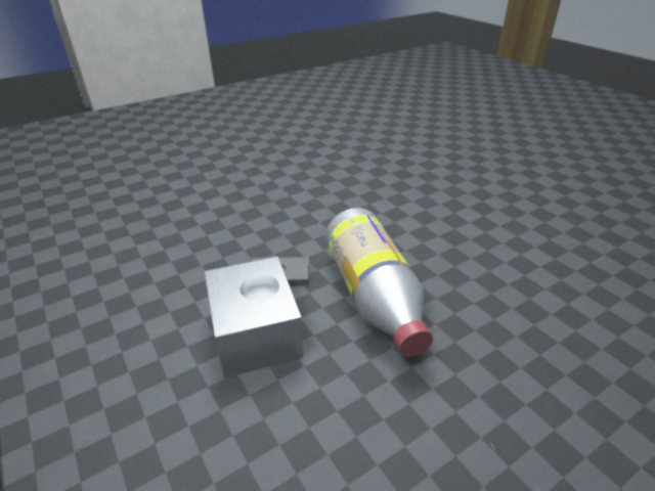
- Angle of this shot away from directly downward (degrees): 53°
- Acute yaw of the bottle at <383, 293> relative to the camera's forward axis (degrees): 16°
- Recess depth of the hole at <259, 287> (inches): 0.5 in
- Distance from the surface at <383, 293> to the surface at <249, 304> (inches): 4.5 in
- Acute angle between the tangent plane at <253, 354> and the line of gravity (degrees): 0°
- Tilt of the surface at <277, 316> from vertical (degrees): 88°
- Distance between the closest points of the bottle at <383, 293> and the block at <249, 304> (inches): 2.3 in
